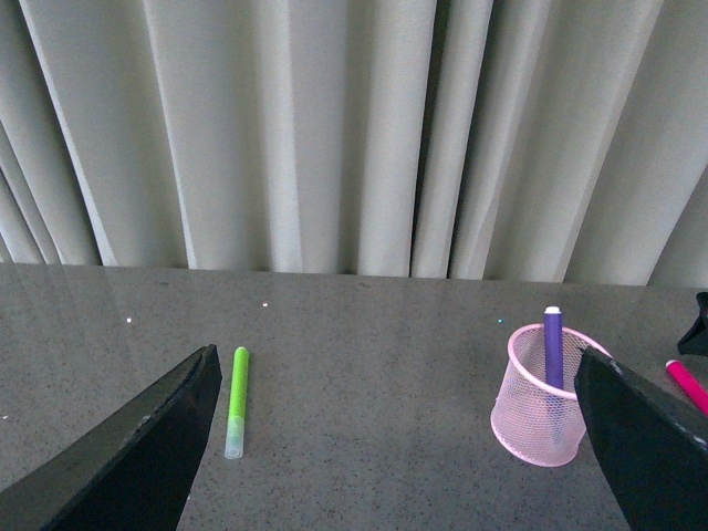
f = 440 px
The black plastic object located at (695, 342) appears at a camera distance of 49 centimetres.
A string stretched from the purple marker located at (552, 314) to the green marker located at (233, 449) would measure 31 centimetres.
